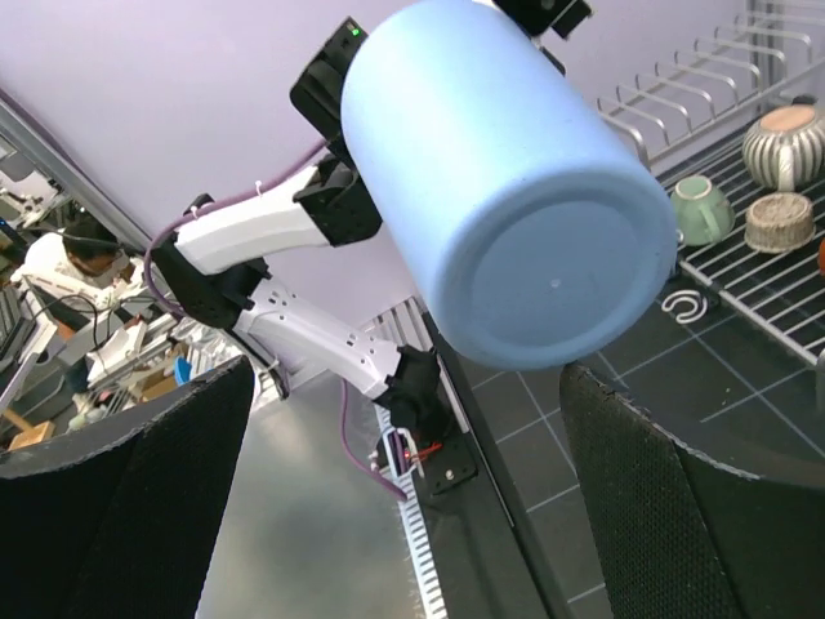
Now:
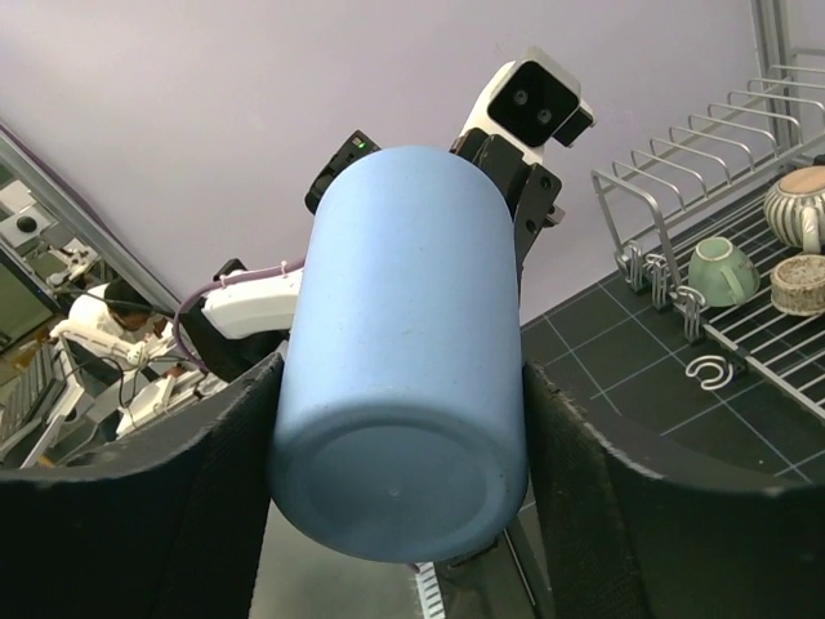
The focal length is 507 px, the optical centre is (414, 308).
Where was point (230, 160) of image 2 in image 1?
[201, 88]
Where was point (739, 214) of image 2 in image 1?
[716, 156]
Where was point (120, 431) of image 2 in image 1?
[92, 378]
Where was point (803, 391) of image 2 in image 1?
[772, 322]
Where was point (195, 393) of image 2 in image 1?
[168, 339]
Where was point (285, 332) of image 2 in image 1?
[267, 266]
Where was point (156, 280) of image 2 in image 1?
[126, 217]
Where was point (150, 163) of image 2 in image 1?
[114, 88]
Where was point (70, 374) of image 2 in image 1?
[40, 313]
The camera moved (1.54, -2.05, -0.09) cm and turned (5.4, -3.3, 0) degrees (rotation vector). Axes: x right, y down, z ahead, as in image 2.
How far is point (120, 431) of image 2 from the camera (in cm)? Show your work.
Same point in image 1: (92, 378)
Lens distortion: small
With the camera's turn undone = (92, 378) rotated by (-5.4, 3.3, 0) degrees = (126, 424)
Disparity in y = 424 − 431 = -7 px, too small to triangulate
Depth by eye ≈ 136.9 cm
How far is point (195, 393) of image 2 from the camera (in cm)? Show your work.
Same point in image 1: (168, 339)
Lens distortion: small
With the camera's turn undone = (168, 339) rotated by (-5.4, 3.3, 0) degrees = (201, 386)
Disparity in y = 386 − 393 = -7 px, too small to triangulate
Depth by eye ≈ 136.1 cm
